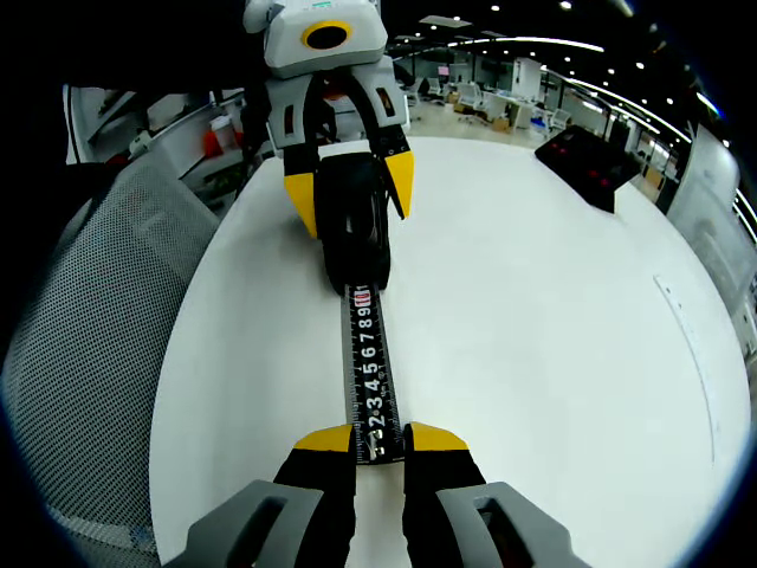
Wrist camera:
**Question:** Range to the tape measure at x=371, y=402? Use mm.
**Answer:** 120 millimeters

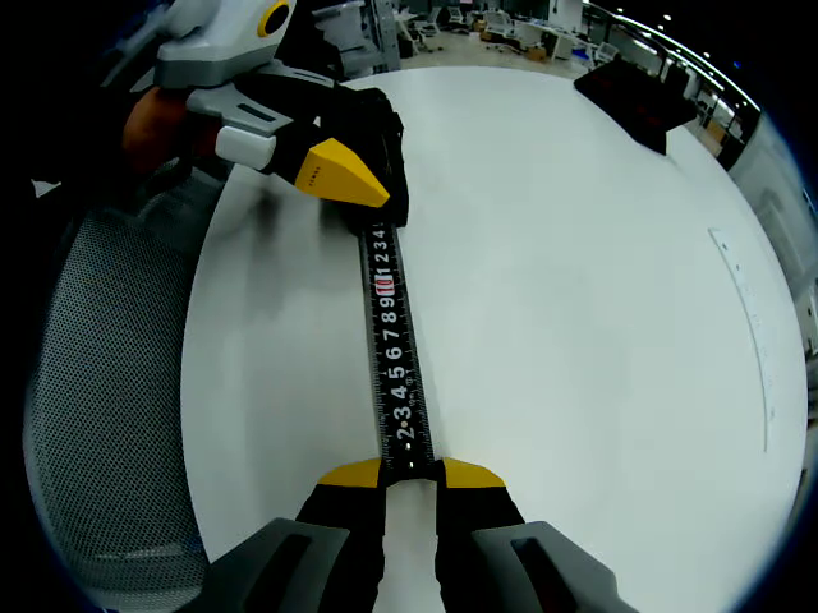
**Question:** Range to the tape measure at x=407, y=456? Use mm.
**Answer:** 105 millimeters

